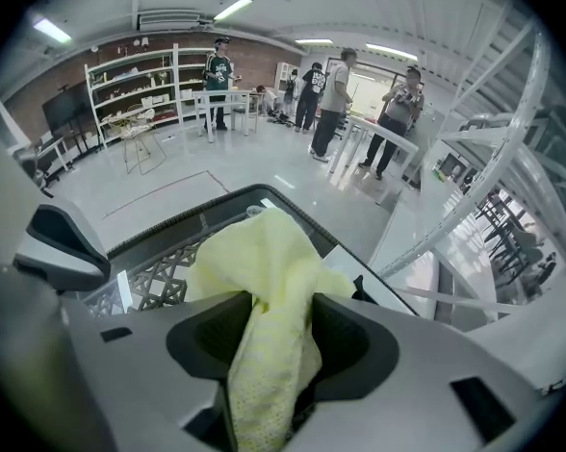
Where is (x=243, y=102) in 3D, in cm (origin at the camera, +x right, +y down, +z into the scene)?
(-70.5, -217.5, 203.0)

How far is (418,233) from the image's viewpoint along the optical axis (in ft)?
3.656

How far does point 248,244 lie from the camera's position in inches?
3.95

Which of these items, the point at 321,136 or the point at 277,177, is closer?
the point at 277,177

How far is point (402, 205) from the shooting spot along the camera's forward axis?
4.615ft

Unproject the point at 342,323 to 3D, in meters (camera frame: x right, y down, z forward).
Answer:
(0.029, 0.048, 0.061)

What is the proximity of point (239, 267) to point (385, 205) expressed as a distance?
2002 millimetres

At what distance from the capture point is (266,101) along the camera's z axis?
3.313 m

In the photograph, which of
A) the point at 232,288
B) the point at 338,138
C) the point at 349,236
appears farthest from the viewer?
the point at 338,138

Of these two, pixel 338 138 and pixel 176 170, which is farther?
pixel 338 138

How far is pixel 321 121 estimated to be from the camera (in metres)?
1.728

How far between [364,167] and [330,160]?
0.649 metres

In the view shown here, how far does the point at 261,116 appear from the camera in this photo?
3508mm

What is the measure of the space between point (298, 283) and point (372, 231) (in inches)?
56.89

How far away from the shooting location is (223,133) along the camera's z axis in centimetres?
233.7

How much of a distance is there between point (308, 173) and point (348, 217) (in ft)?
2.578

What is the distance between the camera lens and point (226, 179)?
1.425 metres

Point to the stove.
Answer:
[360,271]

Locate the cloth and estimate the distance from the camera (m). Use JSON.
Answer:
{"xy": [268, 271], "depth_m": 0.091}
